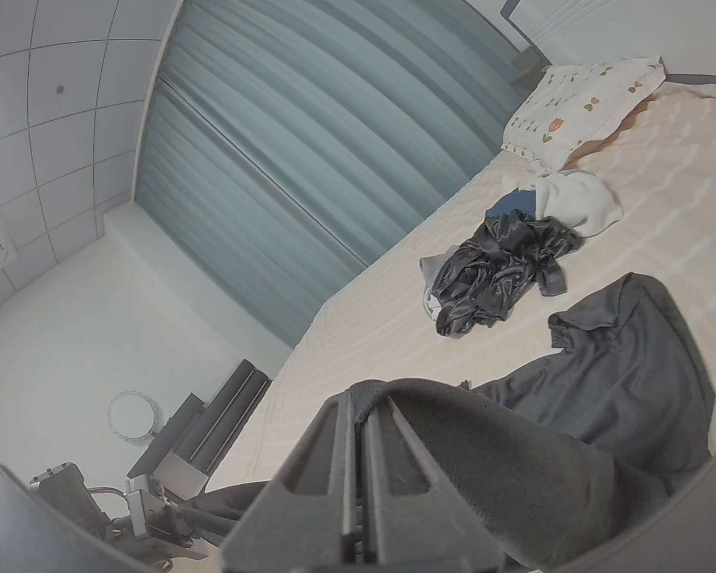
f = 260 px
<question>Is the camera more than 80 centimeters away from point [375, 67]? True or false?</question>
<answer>True</answer>
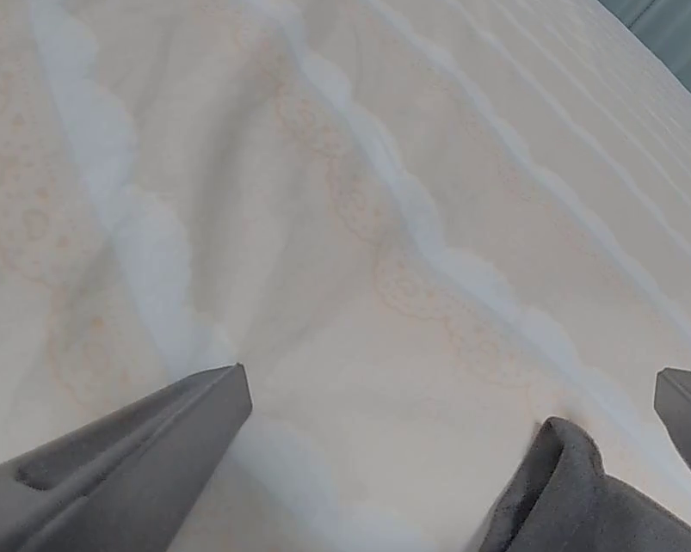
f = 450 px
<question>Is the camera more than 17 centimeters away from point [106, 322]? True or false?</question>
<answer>False</answer>
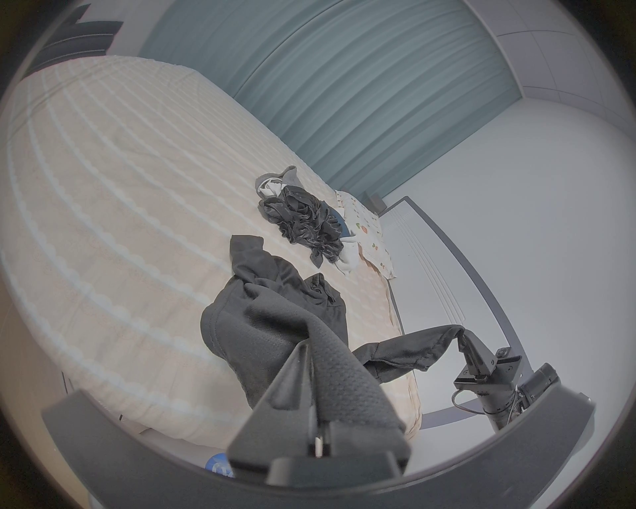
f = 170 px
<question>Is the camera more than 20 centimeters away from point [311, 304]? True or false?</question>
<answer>True</answer>
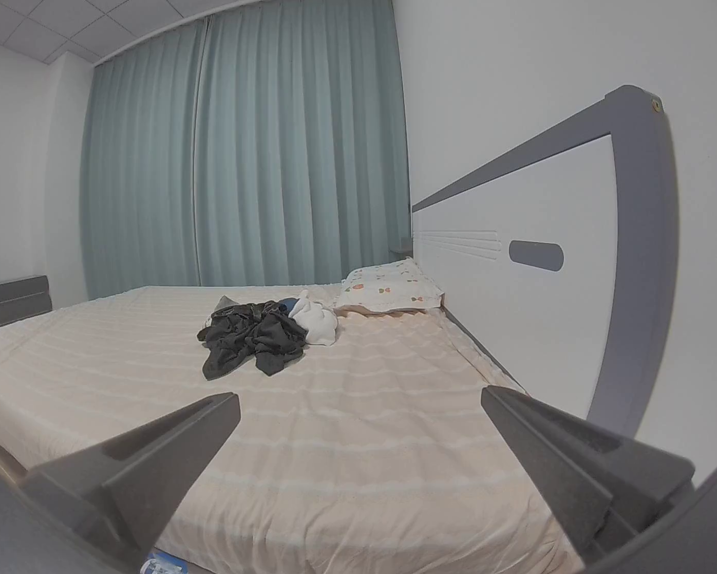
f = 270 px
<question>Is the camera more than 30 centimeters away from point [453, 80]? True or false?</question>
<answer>True</answer>
